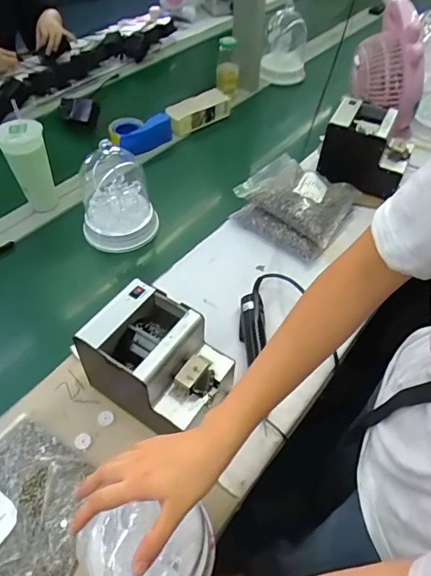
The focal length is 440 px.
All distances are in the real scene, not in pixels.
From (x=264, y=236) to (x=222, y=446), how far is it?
55.1 cm

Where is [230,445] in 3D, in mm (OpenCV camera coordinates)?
(13, 143, 404)

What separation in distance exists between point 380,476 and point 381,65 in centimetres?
92.5

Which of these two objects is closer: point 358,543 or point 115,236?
point 358,543

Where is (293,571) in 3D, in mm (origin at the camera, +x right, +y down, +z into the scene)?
(128, 464, 738)

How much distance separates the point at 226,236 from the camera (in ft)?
2.931

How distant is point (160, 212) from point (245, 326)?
725 mm

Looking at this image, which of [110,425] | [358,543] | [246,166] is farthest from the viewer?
[246,166]

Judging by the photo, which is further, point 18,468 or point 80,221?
point 80,221

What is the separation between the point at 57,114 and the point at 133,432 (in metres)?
0.964

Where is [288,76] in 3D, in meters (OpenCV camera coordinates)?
(0.229, -0.665, 1.344)

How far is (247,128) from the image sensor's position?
1.357 m

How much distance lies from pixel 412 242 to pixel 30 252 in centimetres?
78.1

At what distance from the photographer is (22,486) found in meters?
0.556

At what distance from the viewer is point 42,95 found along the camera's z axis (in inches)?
50.63

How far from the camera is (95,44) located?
4.530 ft

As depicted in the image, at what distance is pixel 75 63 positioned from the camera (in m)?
1.337

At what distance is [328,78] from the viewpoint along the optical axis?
1621mm

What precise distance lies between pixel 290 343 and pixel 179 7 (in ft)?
5.484

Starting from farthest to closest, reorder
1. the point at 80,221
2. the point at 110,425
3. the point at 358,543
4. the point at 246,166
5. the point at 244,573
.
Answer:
the point at 246,166
the point at 244,573
the point at 80,221
the point at 110,425
the point at 358,543

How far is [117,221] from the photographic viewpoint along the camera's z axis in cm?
89.1

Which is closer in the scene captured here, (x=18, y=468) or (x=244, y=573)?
(x=18, y=468)

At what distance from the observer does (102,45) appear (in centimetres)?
139.3
